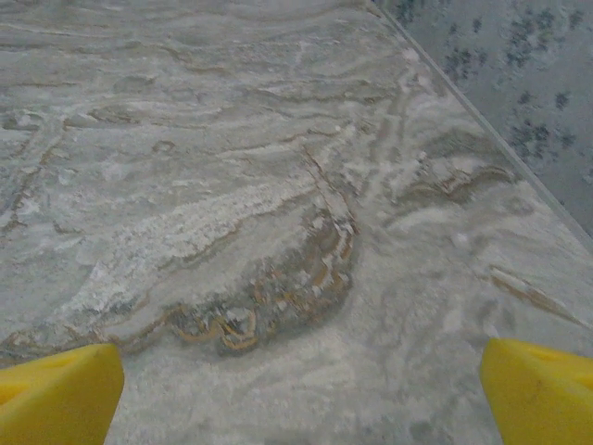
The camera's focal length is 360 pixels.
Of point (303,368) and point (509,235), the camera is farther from point (509,235).
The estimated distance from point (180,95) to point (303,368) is 22.0 cm.
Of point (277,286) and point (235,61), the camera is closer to point (277,286).
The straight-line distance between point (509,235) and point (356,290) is 10.5 cm.
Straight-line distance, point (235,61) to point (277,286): 21.0 cm.
